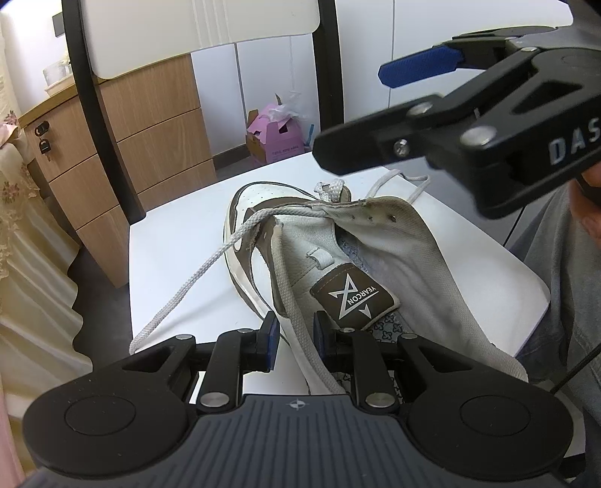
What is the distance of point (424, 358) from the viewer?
75mm

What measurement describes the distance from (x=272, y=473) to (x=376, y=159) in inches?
3.64

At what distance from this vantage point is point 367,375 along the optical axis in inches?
2.81

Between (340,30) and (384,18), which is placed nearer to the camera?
(384,18)

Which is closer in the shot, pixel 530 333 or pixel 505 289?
pixel 530 333

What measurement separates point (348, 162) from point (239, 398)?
3.27 inches

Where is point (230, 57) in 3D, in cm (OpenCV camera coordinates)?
(-26.1, -76.1, 89.3)

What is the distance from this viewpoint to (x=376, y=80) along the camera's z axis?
1.724ft

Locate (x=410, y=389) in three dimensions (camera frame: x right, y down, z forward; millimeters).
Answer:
(34, 42, 72)

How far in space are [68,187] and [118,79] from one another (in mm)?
256

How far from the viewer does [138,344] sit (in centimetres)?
20.1

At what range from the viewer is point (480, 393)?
0.05 metres

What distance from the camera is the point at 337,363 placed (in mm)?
93

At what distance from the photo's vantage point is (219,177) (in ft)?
3.69

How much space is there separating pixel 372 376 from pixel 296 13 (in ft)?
1.30

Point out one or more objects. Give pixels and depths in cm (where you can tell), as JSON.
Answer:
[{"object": "pink box", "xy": [277, 134], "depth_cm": 77.4}, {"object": "grey sleeve", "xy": [556, 244]}, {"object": "loose white lace", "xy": [195, 277]}, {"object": "white chair seat", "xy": [177, 247], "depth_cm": 28.1}]

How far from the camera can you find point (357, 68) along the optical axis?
547 millimetres

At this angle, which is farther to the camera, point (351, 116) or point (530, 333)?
point (351, 116)
